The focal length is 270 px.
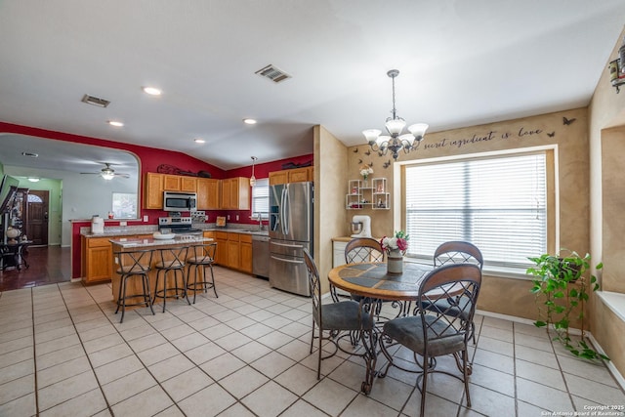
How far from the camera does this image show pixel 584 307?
2.85m

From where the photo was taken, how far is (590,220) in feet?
9.39

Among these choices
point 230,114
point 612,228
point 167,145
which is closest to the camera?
point 612,228

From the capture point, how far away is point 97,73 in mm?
2811

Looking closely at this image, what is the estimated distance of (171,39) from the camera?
7.43ft

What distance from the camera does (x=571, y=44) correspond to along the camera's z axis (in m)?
2.16

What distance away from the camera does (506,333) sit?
2918 mm

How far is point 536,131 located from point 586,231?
4.08 feet

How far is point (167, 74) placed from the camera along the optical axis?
2838 millimetres

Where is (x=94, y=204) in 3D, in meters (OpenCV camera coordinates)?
(-7.91, -0.14, 9.64)

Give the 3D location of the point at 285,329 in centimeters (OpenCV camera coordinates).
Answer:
(-31, 138, 303)

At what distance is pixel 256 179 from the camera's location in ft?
21.5

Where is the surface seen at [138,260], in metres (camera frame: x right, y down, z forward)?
(-2.31, 0.69, 3.52)

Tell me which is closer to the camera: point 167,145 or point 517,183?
point 517,183

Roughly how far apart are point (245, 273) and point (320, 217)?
2.58 metres

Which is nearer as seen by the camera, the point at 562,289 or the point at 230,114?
the point at 562,289

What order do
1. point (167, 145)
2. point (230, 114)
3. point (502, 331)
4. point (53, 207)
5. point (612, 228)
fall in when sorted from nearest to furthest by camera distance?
point (612, 228)
point (502, 331)
point (230, 114)
point (167, 145)
point (53, 207)

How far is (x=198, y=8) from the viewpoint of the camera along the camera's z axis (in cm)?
193

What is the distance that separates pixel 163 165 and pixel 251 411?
559 cm

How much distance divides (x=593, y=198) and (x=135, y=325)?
521cm

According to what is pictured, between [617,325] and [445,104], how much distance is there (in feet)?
8.35

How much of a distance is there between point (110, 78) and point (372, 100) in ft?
9.70

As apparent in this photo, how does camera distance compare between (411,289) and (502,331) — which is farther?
(502,331)
